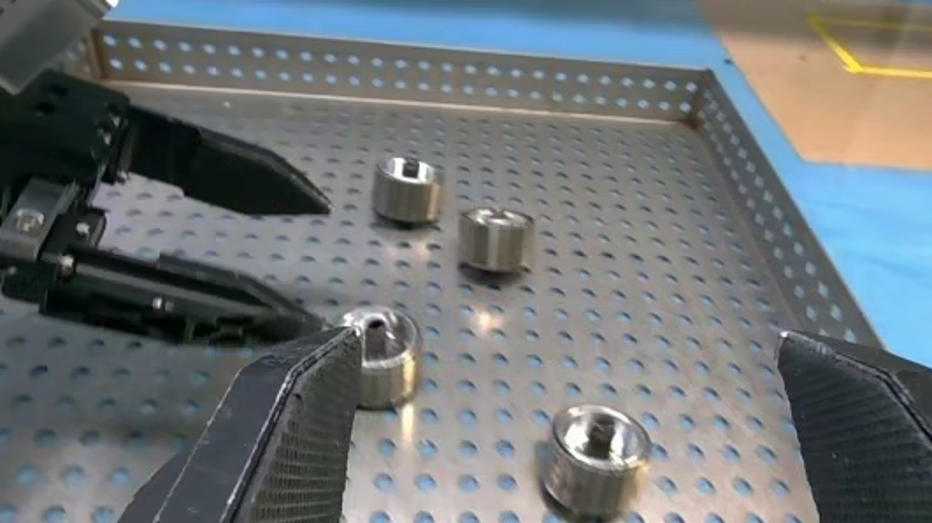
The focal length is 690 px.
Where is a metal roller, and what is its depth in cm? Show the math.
Pixel: (494, 236)
Opposite edges: (458, 240), (532, 240)
Size in pixels = 532 - 458 = 74 px
Real size: about 3.4 cm
Depth = focal length * real size / size in pixels = 690 * 3.4 / 74 = 31.7 cm
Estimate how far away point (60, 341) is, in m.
0.271
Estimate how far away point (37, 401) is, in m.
0.248
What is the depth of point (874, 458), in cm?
7.7
